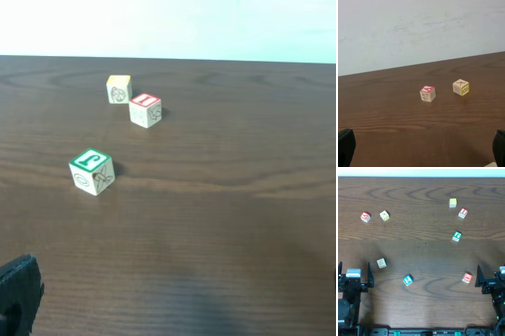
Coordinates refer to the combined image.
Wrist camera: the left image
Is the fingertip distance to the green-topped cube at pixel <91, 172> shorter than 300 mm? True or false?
true
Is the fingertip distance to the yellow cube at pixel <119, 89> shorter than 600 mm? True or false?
true
